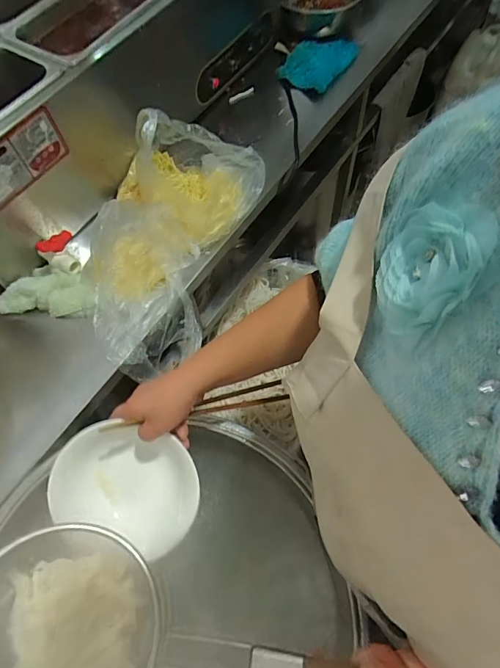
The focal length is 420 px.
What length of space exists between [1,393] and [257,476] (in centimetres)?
51.0

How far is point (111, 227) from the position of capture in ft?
2.18

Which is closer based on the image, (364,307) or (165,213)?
(364,307)

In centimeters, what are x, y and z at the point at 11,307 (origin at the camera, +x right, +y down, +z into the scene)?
(-38.7, -4.3, 68.1)

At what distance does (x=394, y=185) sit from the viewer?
0.883ft

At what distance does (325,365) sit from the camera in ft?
1.00

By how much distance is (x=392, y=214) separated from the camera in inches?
9.82

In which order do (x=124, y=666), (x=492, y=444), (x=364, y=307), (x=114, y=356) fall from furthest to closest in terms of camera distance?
(x=114, y=356)
(x=124, y=666)
(x=364, y=307)
(x=492, y=444)

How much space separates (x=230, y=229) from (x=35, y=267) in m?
0.34

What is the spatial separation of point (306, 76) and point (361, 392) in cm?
83.7

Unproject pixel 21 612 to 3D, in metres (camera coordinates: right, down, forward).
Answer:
(-0.212, 0.258, 0.390)

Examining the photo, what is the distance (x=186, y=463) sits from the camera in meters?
0.55

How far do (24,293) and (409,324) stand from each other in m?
0.63

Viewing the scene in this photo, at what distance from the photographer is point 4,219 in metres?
0.62

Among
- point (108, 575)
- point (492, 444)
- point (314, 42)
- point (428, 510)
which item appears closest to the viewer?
point (492, 444)

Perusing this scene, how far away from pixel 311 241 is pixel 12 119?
4.249ft

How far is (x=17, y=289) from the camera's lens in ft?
2.21

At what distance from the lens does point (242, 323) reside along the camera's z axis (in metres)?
0.48

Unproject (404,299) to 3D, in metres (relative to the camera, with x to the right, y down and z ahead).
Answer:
(0.087, -0.019, 0.236)

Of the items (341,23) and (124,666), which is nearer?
(124,666)

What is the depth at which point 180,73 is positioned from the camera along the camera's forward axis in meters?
0.91

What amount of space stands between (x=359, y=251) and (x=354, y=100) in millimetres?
825

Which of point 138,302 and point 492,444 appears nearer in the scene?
point 492,444
